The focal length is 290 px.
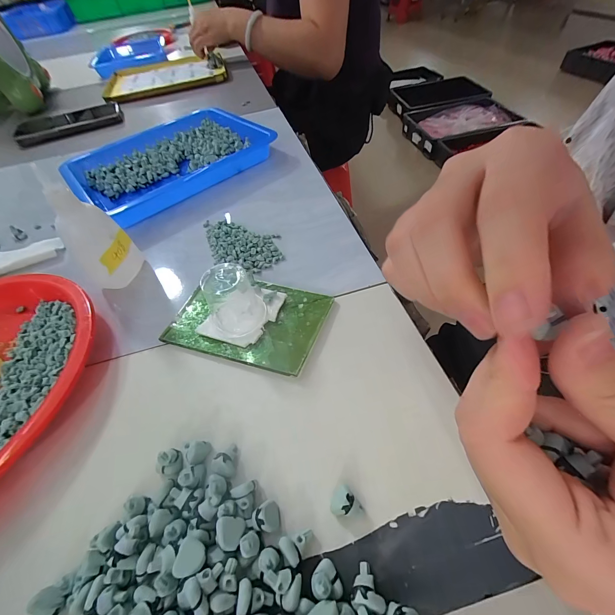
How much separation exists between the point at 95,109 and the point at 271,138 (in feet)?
1.405

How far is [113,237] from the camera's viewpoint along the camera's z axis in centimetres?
22.2

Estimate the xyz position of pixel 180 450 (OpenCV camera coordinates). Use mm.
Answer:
(-68, 76, 155)

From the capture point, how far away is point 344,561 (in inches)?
4.78

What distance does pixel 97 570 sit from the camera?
12.2 cm

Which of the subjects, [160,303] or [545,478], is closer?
[545,478]

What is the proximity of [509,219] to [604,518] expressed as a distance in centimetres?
8.6

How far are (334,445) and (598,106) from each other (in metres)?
0.316

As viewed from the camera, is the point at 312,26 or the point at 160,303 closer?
the point at 160,303

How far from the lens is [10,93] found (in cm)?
53.3

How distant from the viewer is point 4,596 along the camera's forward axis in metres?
0.127

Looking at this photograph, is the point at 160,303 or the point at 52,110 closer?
the point at 160,303

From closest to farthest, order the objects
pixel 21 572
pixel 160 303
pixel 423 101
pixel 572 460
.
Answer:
pixel 572 460 → pixel 21 572 → pixel 160 303 → pixel 423 101

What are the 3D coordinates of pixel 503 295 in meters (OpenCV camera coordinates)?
(0.057, -0.004, 0.085)

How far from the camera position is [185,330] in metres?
0.199

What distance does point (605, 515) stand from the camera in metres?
0.079

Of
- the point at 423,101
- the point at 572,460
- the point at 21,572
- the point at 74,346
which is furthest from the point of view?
the point at 423,101

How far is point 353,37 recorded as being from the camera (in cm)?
71.0

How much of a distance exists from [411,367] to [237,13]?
745mm

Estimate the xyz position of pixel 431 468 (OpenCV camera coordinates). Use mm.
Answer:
(59, 77, 138)

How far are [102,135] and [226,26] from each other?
345 millimetres

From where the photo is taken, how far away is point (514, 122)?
1.685 metres

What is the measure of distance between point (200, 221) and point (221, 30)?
581 mm
